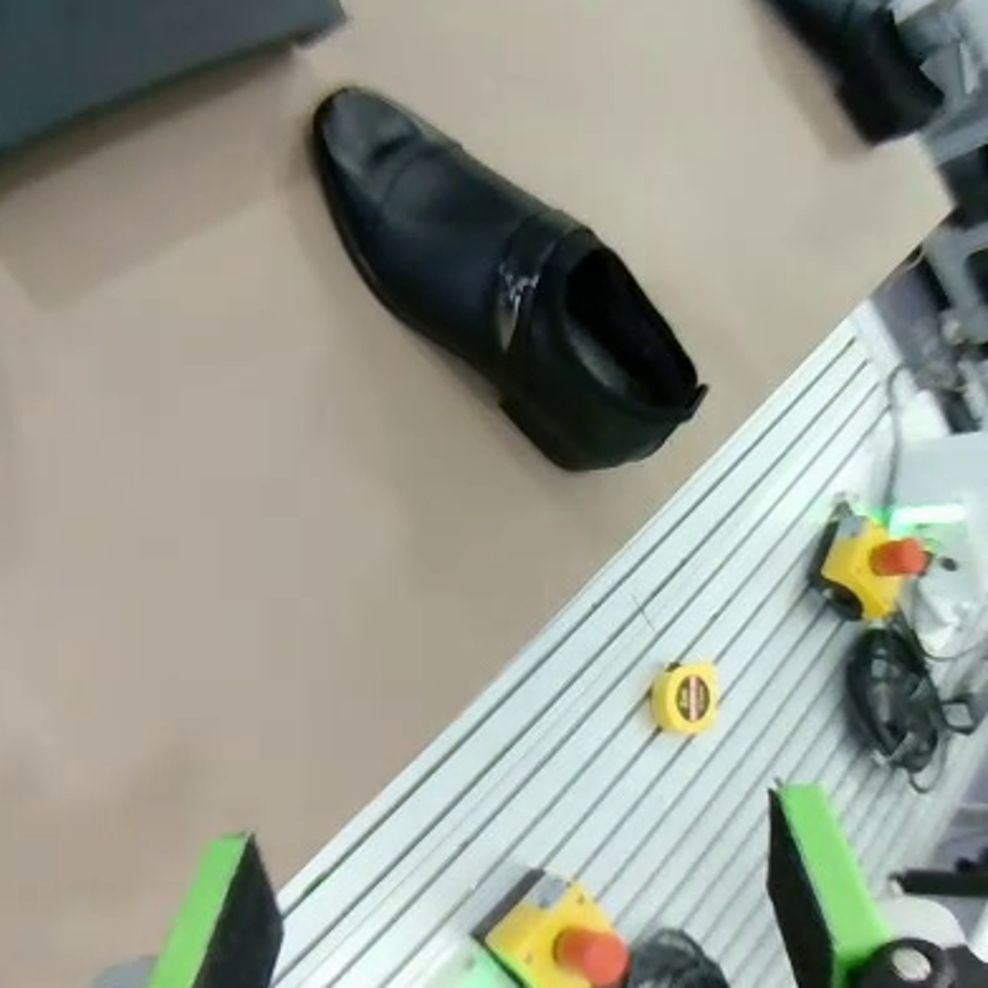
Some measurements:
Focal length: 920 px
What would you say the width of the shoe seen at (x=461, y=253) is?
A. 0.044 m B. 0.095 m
B
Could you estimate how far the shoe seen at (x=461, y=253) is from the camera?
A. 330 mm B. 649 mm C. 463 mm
C
